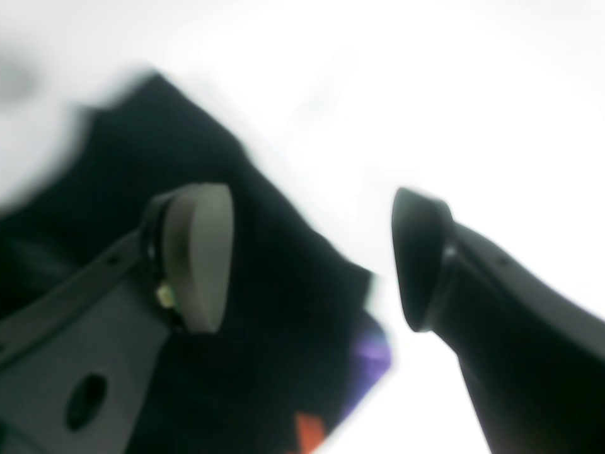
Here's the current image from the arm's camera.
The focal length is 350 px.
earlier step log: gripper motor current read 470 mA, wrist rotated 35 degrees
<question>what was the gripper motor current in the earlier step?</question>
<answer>the gripper motor current was 470 mA.</answer>
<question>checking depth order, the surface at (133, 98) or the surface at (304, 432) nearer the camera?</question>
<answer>The surface at (304, 432) is the nearer one.</answer>
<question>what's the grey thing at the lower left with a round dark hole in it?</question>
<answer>it looks like one of the gripper's fingers.</answer>
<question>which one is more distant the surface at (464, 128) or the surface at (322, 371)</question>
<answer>The surface at (464, 128) is further.</answer>
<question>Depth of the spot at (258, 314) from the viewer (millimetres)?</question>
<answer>About 245 mm from the camera.</answer>
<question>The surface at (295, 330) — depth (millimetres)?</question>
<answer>About 244 mm from the camera.</answer>
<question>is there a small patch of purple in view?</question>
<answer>yes, there is</answer>
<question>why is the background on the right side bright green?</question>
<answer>it's not green, it's white</answer>
